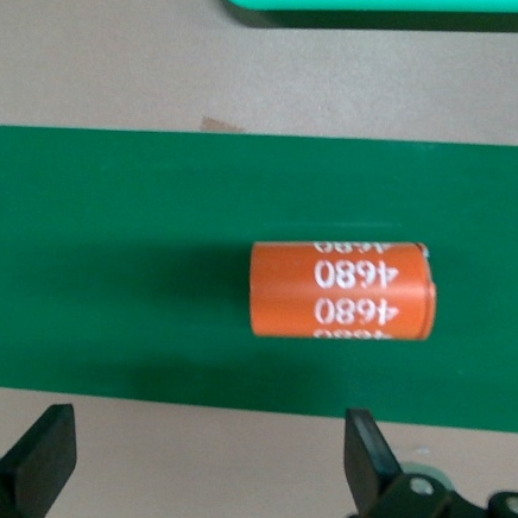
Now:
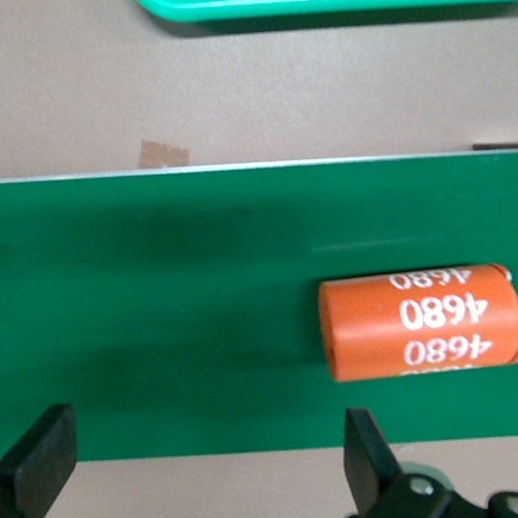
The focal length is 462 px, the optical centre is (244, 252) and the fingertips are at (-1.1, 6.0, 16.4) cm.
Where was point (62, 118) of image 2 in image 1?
[135, 89]
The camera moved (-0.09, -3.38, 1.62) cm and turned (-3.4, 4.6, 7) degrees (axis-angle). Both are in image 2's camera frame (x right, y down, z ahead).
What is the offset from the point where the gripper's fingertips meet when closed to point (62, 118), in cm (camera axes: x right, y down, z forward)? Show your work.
In image 1: (135, 89)
Lens distortion: small
With the camera's turn undone = (135, 89) rotated by (3.4, -4.6, -7) degrees = (70, 71)
Shift in y = 71 − 118 = -47 px
Pixels from centre = 71 − 252 = -181 px
Depth = (focal length × move down − pixels from centre × move ahead) ÷ shift = (462 × (-3.38) − (-181) × 1.62) ÷ (-47) = (-1561.56 − (-293.22)) ÷ (-47) = -1268.34 ÷ (-47) = 27.0 cm
Right of the camera = (x − centre x) × depth ÷ focal length = (62 − 244) × 27.0 ÷ 462 = -10.6 cm
Down from the camera = (y − centre y) × depth ÷ focal length = (118 − 252) × 27.0 ÷ 462 = -7.8 cm
From the fingertips = (right, down, depth) − fingertips = (-10.6, -7.8, 27.0) − (-1.1, 6.0, 16.4) = (-9.5, -13.8, 10.6) cm
If I closed now, would that point be between the fingertips? no
